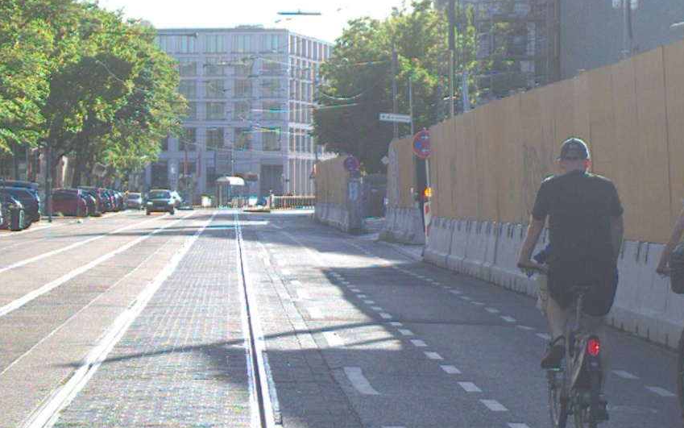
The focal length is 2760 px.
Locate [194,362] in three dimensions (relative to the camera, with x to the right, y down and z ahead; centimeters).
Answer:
(-126, 125, 2348)

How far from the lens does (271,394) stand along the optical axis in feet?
64.8

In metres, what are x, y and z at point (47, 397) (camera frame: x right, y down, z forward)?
(-2.06, 1.28, 19.30)

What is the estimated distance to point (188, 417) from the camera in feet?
58.6

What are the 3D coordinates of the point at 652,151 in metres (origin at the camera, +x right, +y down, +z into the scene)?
(3.50, -0.70, 31.14)

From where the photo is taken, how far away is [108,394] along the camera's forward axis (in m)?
19.5

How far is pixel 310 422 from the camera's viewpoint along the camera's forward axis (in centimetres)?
1775

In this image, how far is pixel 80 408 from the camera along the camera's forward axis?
1856cm

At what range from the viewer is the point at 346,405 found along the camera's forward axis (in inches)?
752

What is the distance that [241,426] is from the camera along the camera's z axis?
56.0ft

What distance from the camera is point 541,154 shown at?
142 feet

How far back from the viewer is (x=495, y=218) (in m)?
51.9
